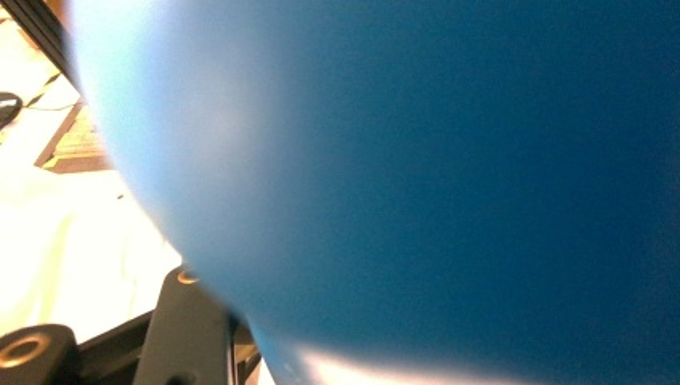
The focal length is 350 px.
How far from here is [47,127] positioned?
62.14 inches

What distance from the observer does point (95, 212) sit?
393mm

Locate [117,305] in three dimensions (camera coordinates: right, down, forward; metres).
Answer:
(-0.205, 0.104, 0.320)

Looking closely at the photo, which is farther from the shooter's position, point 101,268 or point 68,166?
point 68,166

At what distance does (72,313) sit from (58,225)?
0.364ft

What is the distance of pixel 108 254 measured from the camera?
13.75 inches

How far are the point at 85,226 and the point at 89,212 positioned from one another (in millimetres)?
28

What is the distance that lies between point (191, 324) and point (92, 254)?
348 mm

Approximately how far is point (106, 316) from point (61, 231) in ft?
0.365

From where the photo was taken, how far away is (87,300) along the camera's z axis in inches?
12.22

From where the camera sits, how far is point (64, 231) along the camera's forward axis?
0.353 metres

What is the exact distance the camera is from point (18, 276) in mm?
306

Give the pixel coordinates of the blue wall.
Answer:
(400, 175)

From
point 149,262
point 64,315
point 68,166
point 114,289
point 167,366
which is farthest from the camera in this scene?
point 68,166

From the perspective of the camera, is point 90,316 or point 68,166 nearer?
point 90,316

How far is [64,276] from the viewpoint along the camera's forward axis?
1.043 ft

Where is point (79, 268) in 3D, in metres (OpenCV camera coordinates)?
(-0.246, 0.072, 0.328)

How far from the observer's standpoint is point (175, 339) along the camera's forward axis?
6.8 cm
